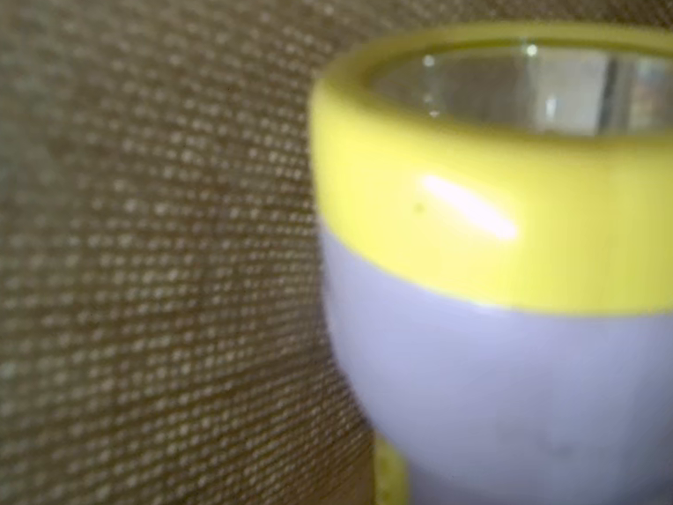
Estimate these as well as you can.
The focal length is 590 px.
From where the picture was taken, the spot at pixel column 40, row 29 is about 6 centimetres away.
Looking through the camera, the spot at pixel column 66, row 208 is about 7 centimetres away.
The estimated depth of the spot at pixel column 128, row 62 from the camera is 7 centimetres.
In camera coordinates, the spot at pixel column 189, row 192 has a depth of 8 centimetres.
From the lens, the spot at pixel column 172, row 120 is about 7 centimetres away.
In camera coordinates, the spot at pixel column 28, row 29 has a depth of 6 centimetres.
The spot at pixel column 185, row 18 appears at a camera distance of 7 centimetres.
